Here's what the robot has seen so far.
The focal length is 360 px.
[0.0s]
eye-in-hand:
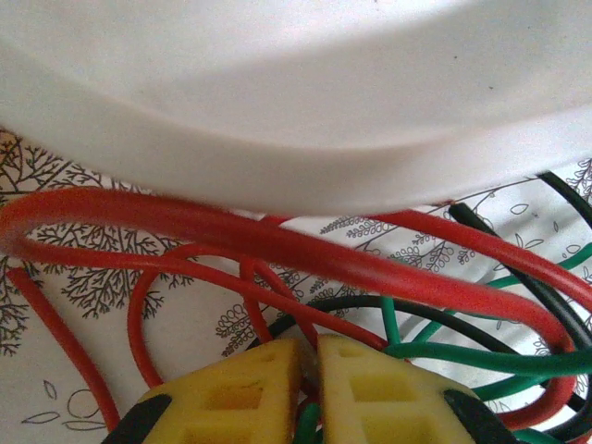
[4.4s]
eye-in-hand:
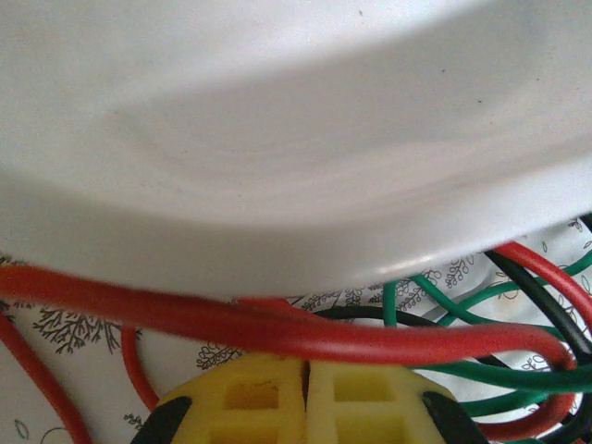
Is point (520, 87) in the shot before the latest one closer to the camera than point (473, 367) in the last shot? no
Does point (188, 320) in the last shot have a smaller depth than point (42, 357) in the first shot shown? yes
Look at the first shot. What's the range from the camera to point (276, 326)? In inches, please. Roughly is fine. 4 inches
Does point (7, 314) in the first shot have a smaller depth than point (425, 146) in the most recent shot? yes
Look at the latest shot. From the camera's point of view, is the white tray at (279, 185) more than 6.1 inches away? no
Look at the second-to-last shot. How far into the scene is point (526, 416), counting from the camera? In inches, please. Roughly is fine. 3 inches
